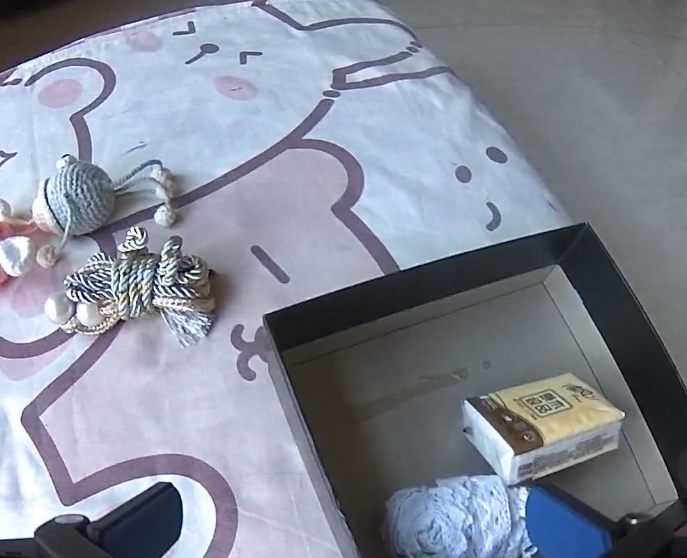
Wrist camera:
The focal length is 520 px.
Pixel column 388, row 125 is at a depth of 16.0 inches.
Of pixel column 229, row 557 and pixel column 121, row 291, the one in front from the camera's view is pixel column 229, row 557.
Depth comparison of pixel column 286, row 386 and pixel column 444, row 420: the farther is pixel column 444, row 420.
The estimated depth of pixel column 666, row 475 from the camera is 9.7 inches.
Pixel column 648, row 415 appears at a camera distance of 10.1 inches.
